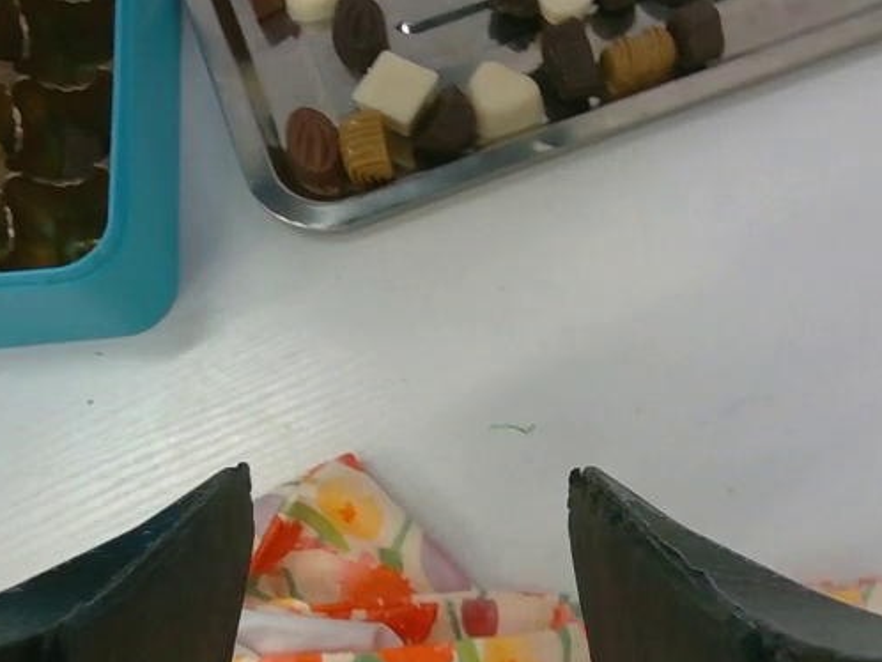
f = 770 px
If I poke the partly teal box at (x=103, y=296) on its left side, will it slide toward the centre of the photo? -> yes
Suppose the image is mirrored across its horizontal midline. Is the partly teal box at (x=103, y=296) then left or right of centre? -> left
